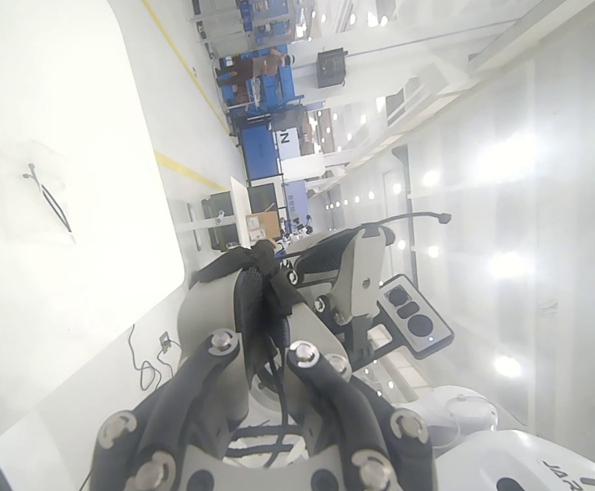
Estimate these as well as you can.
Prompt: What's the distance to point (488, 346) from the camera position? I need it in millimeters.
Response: 4878

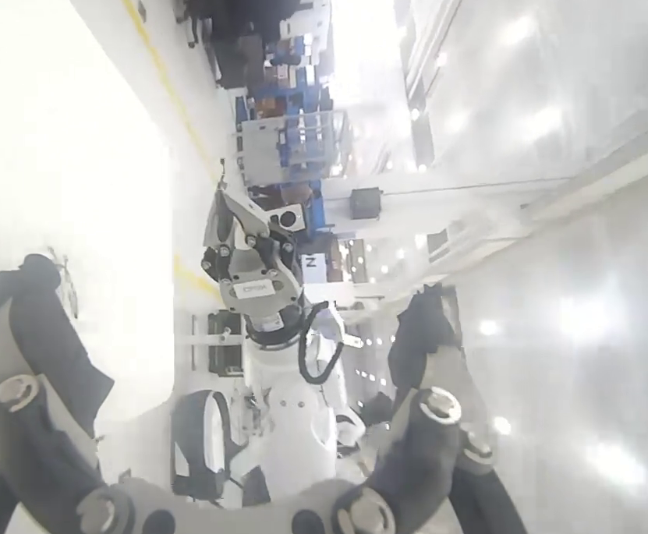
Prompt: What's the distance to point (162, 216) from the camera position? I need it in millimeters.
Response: 675

